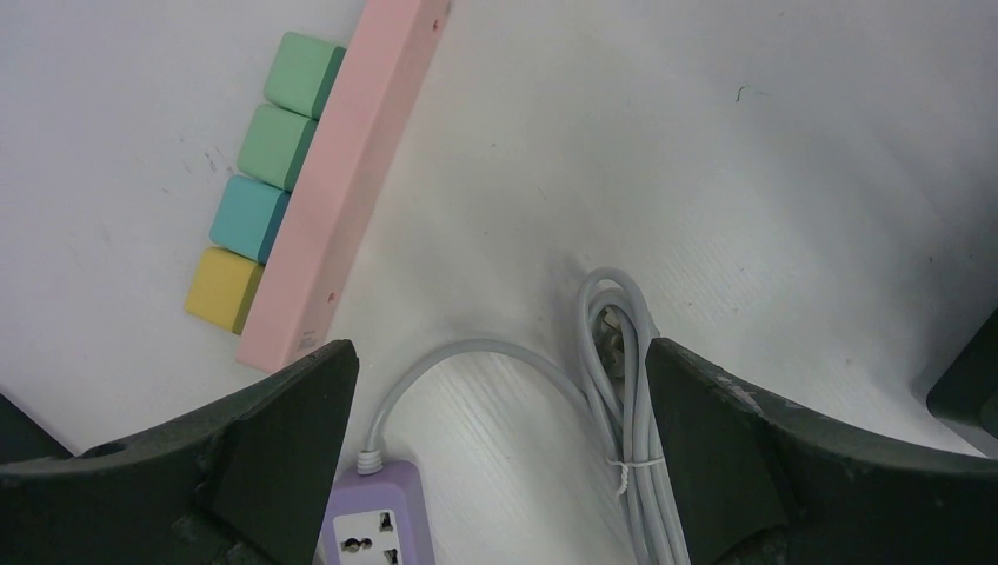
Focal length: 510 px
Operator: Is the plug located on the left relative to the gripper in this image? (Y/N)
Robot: Y
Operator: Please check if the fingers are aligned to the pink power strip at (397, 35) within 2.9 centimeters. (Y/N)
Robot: N
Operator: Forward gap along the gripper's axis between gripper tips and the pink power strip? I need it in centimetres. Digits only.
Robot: 17.3
